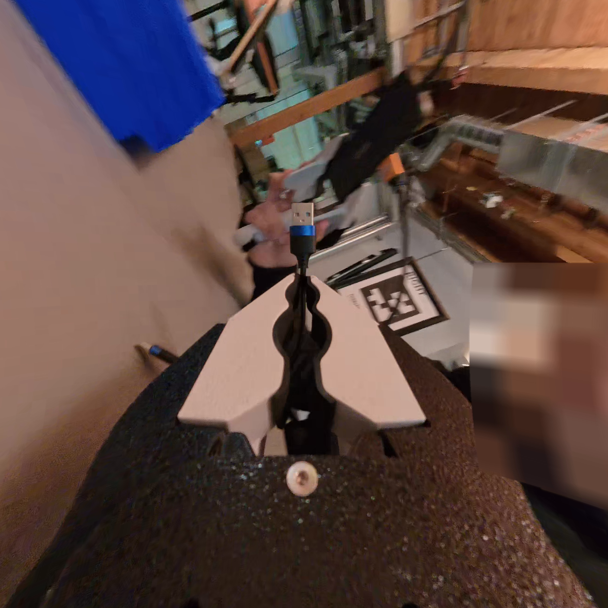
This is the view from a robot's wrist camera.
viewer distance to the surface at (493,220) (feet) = 11
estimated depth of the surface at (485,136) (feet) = 7
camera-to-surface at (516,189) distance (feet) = 8
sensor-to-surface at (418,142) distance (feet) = 12
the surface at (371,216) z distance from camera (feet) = 15
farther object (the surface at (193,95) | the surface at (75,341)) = surface at (193,95)
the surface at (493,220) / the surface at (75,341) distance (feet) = 14
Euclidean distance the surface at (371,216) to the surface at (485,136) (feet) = 8
